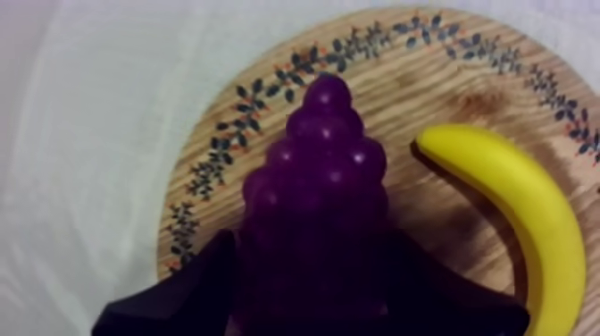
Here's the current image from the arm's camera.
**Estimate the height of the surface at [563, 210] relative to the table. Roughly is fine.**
Approx. 4cm

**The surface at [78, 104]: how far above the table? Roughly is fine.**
Approx. 0cm

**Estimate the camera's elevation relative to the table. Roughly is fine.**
Approx. 20cm

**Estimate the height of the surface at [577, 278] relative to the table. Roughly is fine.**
Approx. 4cm

